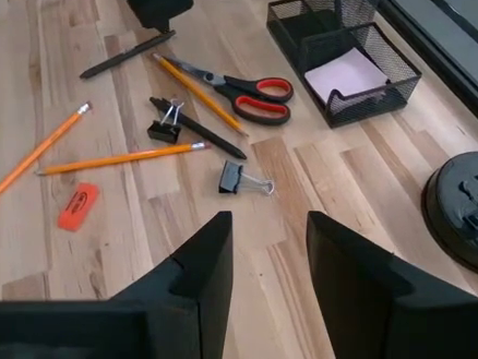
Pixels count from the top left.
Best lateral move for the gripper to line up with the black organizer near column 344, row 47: right.
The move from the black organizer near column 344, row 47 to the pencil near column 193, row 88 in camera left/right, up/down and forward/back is 18.9 cm to the left, 5.5 cm down and 1.2 cm back.
